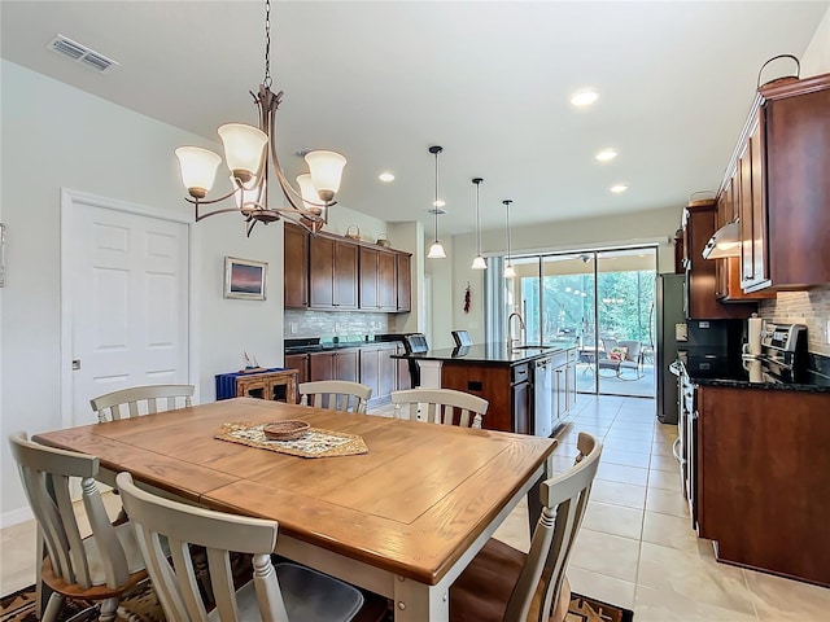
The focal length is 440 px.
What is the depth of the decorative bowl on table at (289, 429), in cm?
171.1
